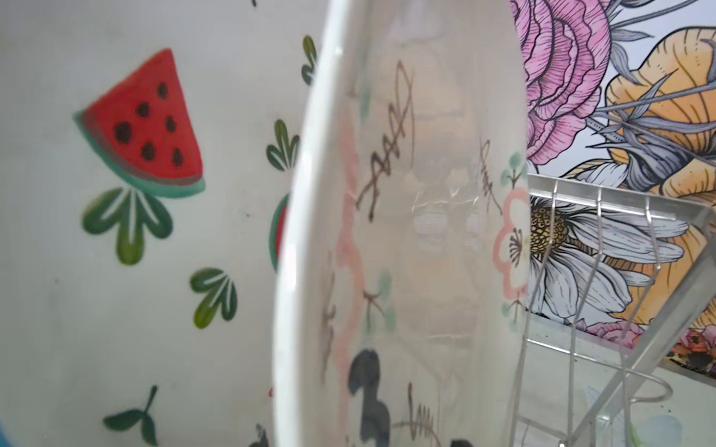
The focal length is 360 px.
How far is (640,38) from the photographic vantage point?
1.164ft

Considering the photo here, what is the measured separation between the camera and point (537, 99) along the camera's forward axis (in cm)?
42.4

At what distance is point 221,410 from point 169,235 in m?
0.059

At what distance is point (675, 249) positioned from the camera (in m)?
0.425

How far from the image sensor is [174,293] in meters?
0.104

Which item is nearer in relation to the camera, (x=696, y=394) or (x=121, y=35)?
(x=121, y=35)

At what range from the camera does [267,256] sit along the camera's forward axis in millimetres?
139

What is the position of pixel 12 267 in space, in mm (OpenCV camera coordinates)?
(-66, 8, 68)

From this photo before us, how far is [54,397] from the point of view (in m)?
0.073

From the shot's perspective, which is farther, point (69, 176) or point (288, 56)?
point (288, 56)

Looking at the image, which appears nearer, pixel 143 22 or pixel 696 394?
pixel 143 22

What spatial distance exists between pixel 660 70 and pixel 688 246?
0.641 ft

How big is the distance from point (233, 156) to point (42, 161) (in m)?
0.054

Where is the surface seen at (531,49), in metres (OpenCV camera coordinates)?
(0.187, -0.172, 0.404)

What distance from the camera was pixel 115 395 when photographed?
88 millimetres

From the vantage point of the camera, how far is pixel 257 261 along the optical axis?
0.438 feet

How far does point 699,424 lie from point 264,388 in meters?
0.555
